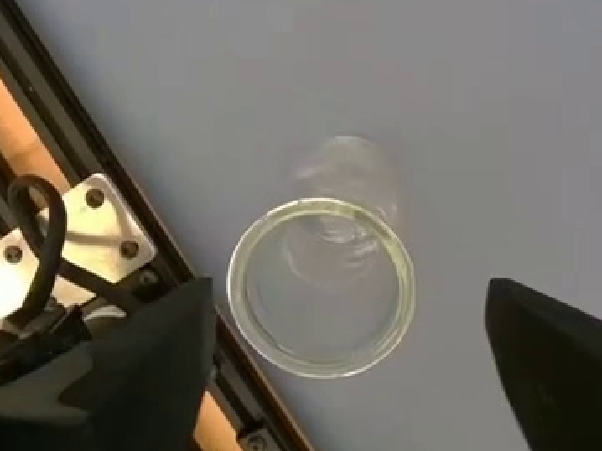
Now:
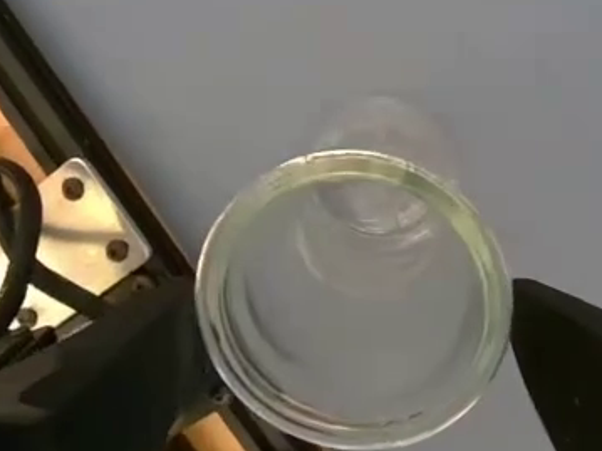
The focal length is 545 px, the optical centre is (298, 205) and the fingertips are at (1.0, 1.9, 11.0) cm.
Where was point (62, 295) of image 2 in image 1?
[84, 283]
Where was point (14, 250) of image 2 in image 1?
[42, 252]
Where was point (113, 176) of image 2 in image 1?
[126, 188]
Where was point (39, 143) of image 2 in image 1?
[66, 159]
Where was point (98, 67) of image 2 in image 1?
[116, 98]
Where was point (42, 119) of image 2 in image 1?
[71, 141]
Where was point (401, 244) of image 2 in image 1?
[356, 252]
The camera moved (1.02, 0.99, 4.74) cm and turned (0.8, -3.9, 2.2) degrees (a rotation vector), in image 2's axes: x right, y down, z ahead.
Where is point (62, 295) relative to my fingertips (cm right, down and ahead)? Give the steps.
Same point in image 1: (84, 283)
Lens distortion: small
Without the rotation = (84, 283) rotated by (-0.8, 3.9, -2.2) degrees = (129, 296)
Shift in x = 129 - 62 = 67 px
Pixels from centre = 129 - 298 = -169 px
Depth = (focal length · move right - pixels from centre · move ahead) / shift = (545 · 1.02 - (-169) · 4.74) / 67 = (555.9 - (-801.06)) / 67 = 1356.96 / 67 = 20.3 cm
Right of the camera = (x - centre x) · depth / focal length = (62 - 298) · 20.3 / 545 = -8.8 cm
Down from the camera = (y - centre y) · depth / focal length = (295 - 205) · 20.3 / 545 = 3.4 cm
Offset = (right, down, depth) - fingertips = (-8.8, 3.4, 20.3) - (1.0, 1.9, 11.0) = (-9.8, 1.5, 9.3) cm
Is that point where the fingertips would close? no
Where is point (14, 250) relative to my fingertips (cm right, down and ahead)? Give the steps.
Same point in image 1: (42, 252)
Lens distortion: small
Without the rotation = (42, 252) rotated by (-0.8, 3.9, -2.2) degrees = (88, 267)
Shift in x = 88 - 14 = 74 px
Pixels from centre = 88 - 298 = -210 px
Depth = (focal length · move right - pixels from centre · move ahead) / shift = (545 · 1.02 - (-210) · 4.74) / 74 = (555.9 - (-995.4)) / 74 = 1551.3 / 74 = 21.0 cm
Right of the camera = (x - centre x) · depth / focal length = (14 - 298) · 21.0 / 545 = -10.9 cm
Down from the camera = (y - centre y) · depth / focal length = (250 - 205) · 21.0 / 545 = 1.7 cm
Offset = (right, down, depth) - fingertips = (-10.9, 1.7, 21.0) - (1.0, 1.9, 11.0) = (-11.9, -0.2, 10.0) cm
Is that point where the fingertips would close? no
